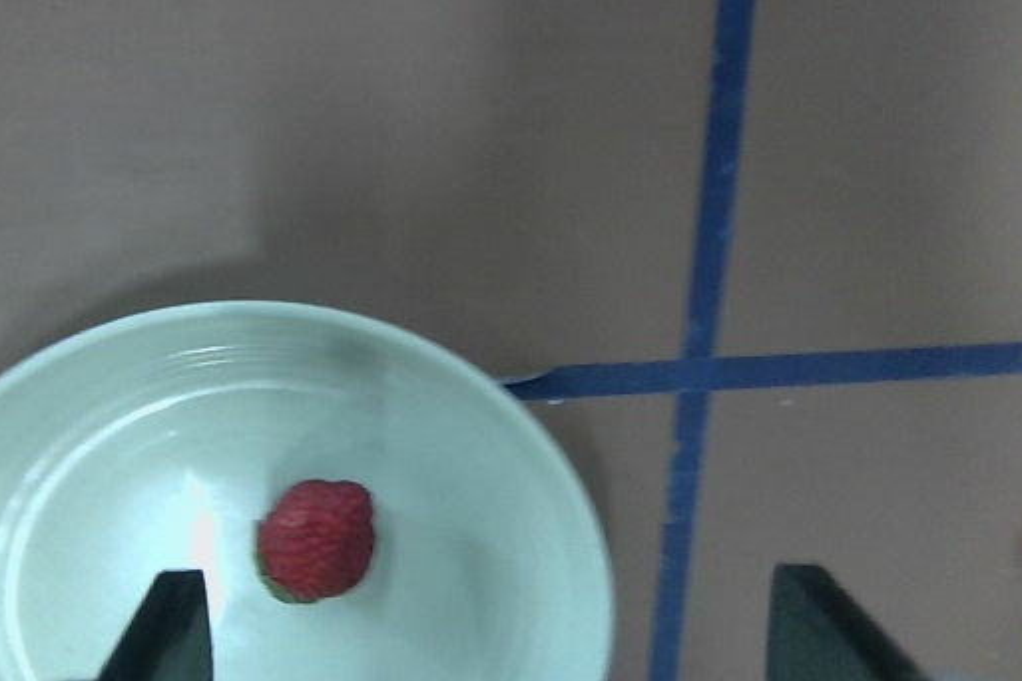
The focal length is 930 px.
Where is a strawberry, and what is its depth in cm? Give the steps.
Position in the image: (313, 546)
Opposite edges: (314, 480), (314, 600)
Size in pixels = 600 - 480 = 120 px
True size ≈ 3.1 cm
Distance from the camera = focal length · true size / size in pixels = 930 · 3.1 / 120 = 24.0 cm
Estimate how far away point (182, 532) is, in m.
0.261
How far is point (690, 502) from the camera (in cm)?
27.7
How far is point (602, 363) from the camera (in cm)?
26.1
